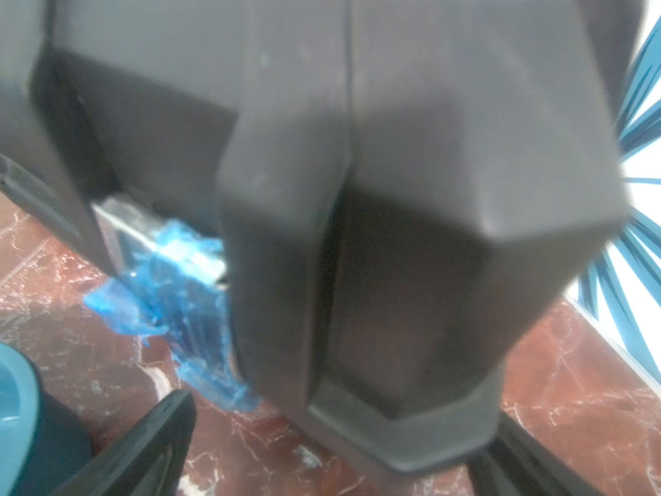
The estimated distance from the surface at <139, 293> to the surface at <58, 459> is 0.102 metres.
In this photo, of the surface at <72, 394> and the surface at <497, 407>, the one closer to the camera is the surface at <497, 407>.
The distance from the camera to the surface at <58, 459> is 0.113 metres.
